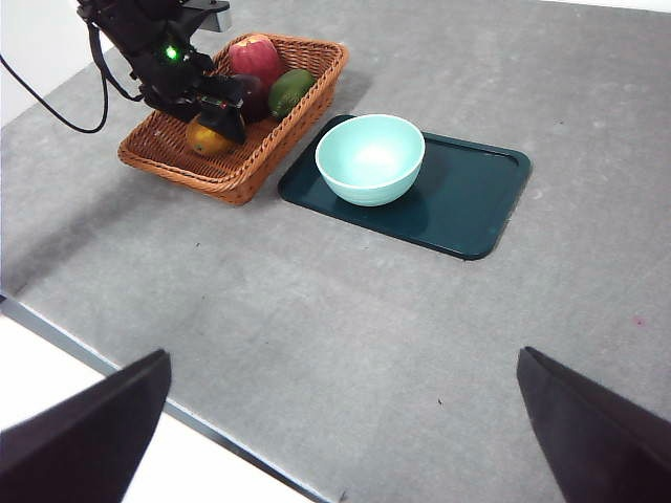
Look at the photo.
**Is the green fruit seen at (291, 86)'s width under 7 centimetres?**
yes

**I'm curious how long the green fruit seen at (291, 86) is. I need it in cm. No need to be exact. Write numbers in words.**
seven centimetres

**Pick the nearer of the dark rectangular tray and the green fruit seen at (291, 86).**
the dark rectangular tray

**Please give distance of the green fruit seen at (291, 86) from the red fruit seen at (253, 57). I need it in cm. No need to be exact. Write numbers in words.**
eight centimetres

